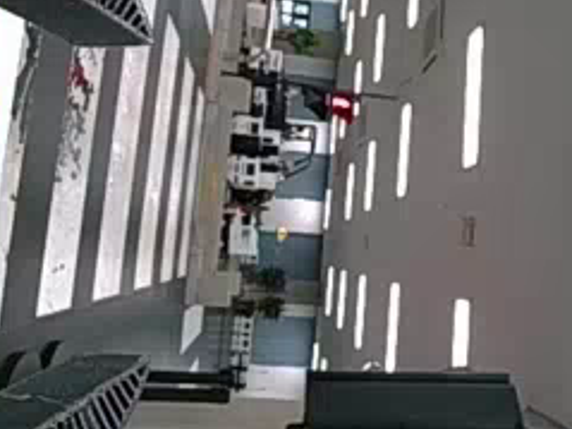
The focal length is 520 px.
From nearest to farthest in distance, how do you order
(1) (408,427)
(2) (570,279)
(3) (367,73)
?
(1) (408,427) < (2) (570,279) < (3) (367,73)

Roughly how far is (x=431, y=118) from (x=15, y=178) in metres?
4.47

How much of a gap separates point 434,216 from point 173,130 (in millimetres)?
2721

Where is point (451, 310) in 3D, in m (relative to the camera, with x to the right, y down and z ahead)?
(1.514, 0.877, 4.624)

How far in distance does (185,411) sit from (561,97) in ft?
8.97

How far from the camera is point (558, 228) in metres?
2.91

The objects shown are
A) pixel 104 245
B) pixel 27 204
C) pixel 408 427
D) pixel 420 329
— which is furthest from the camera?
pixel 420 329

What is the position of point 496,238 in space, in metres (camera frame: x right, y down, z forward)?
(1.593, 0.183, 3.771)

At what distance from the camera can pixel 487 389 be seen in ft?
5.54

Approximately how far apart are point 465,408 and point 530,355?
5.903ft

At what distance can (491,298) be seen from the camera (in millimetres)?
3765

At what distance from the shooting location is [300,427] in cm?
162.4

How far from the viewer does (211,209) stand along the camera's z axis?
692.1cm

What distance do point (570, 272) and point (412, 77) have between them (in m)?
4.40

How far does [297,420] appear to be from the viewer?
2.49 m

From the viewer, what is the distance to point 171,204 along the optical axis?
5075 mm

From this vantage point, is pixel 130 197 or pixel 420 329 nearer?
pixel 130 197

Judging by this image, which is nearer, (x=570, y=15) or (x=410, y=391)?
(x=410, y=391)

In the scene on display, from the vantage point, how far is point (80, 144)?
9.046ft

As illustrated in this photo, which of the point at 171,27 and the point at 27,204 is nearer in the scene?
the point at 27,204

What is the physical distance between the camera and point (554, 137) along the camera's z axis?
303.9 centimetres

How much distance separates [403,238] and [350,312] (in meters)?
3.90

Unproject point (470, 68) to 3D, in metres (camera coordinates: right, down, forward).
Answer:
(1.688, -1.339, 4.545)
